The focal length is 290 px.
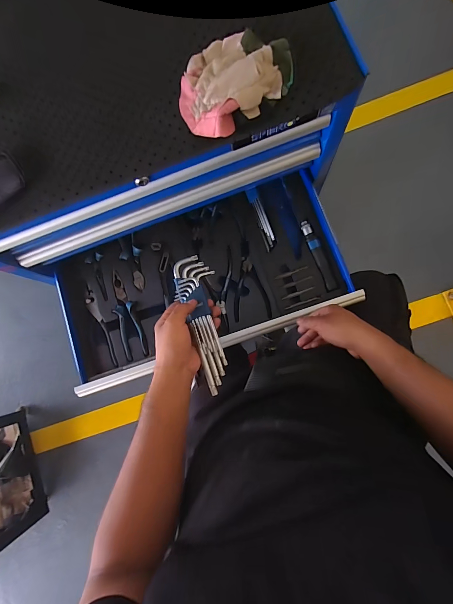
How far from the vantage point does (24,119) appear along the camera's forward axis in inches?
18.13

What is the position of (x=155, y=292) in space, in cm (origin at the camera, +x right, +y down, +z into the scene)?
(-15.4, -1.9, 63.3)

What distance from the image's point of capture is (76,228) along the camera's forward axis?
0.570m

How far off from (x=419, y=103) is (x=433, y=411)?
180.8 cm

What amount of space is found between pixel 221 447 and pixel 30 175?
1.540 feet

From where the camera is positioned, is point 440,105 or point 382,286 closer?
point 382,286

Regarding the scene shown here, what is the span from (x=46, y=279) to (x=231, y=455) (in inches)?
21.80

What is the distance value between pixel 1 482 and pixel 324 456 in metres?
1.627

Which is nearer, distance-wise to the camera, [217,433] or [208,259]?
[217,433]

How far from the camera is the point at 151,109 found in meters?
0.432

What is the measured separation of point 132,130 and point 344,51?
1.025ft

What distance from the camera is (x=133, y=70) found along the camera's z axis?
1.486 ft

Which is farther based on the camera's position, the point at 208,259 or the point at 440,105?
the point at 440,105

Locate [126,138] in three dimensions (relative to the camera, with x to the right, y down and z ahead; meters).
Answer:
(-0.147, -0.240, 0.430)

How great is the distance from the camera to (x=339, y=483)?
24.7 cm

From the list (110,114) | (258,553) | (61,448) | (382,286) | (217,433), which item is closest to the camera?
(258,553)

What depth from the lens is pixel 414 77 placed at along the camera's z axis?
63.91 inches

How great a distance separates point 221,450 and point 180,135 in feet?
1.397

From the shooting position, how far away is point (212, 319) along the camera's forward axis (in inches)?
18.45

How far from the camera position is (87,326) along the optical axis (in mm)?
649

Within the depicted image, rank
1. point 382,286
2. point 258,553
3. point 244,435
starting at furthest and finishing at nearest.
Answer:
point 382,286, point 244,435, point 258,553

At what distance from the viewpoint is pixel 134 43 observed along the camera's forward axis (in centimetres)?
47.0

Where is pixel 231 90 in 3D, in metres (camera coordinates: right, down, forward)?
(0.006, -0.277, 0.386)
